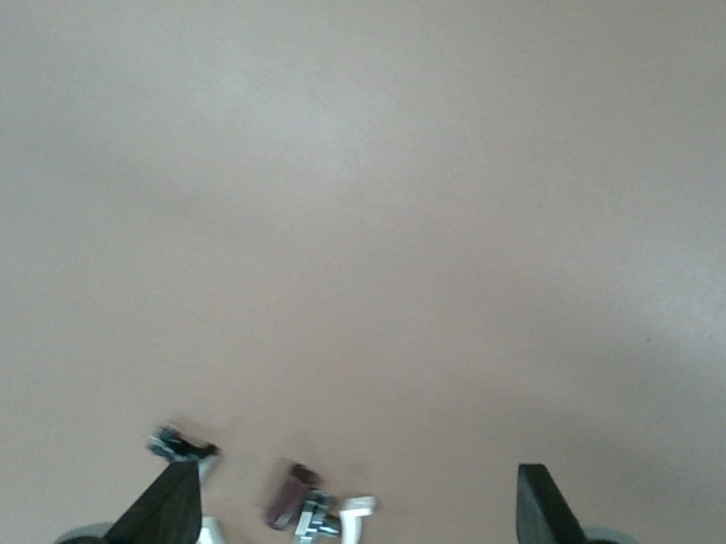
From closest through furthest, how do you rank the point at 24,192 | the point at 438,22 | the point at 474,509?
the point at 438,22 < the point at 474,509 < the point at 24,192

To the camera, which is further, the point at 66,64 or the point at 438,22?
the point at 66,64

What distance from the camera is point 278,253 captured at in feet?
1.716

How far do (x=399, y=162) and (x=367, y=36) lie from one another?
4.47 inches

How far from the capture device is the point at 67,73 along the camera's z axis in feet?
1.764

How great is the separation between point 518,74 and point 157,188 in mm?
353

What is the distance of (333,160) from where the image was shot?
1.654ft

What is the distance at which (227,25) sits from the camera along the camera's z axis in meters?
0.506

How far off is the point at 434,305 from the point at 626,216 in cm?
18.9

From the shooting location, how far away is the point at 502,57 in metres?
0.469

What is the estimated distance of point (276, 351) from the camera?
53.5cm

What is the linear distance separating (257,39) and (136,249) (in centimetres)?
23.4

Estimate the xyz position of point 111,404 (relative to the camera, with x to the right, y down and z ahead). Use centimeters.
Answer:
(-26.2, 13.8, 57.1)

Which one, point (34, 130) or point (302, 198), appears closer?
point (302, 198)

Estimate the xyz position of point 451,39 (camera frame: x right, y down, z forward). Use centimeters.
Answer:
(7.8, -20.4, 47.5)

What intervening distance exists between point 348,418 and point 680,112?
1.346ft

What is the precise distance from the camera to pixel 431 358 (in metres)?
0.510

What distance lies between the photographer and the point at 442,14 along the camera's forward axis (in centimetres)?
47.4

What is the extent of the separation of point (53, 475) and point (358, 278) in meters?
0.402

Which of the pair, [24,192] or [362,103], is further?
[24,192]

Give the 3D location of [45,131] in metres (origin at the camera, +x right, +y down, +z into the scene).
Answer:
(-0.312, -0.138, 0.549)

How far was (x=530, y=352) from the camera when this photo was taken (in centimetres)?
49.3

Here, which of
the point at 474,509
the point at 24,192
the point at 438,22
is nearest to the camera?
the point at 438,22
